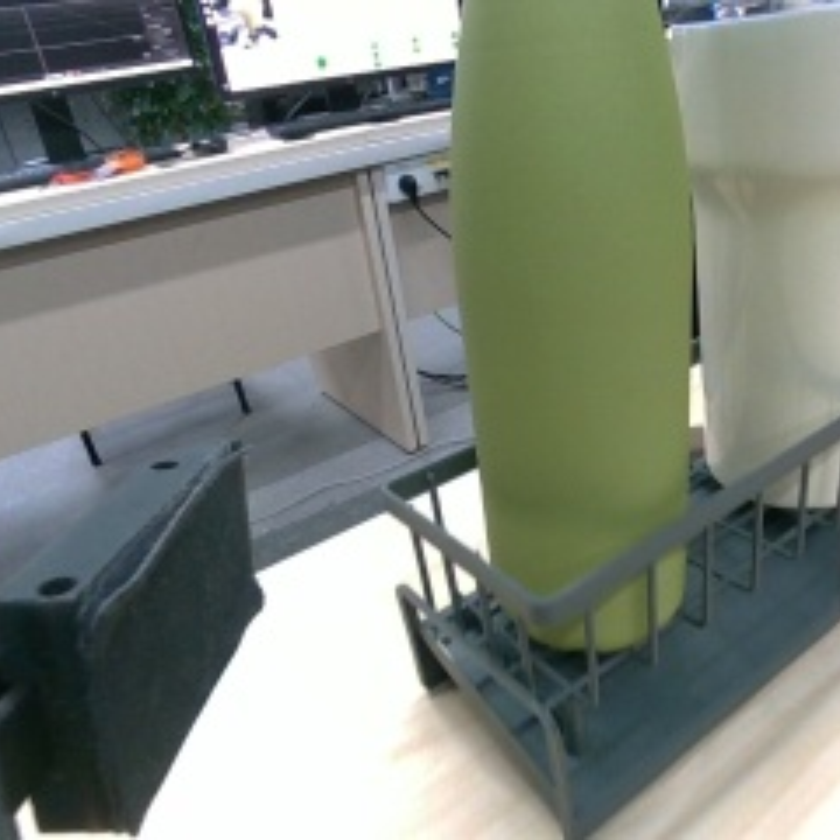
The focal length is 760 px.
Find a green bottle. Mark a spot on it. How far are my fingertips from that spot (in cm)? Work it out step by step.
Where the fingertips would meet: pixel (551, 471), depth ≈ 11.4 cm
Green bottle: pixel (565, 127), depth ≈ 17.8 cm
Ahead = object depth - fingertip depth = 17.8 - 11.4 = 6.4 cm
Right of the fingertips ≈ 0.9 cm
Down from the fingertips ≈ -7.6 cm
Distance = √(ahead² + right² + down²) = √(6.4² + 0.9² + (-7.6)²) = 10.0 cm
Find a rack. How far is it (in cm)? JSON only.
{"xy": [596, 715], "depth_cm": 27.7}
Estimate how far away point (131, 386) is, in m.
1.440
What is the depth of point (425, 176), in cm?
163.1
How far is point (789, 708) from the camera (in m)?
0.294
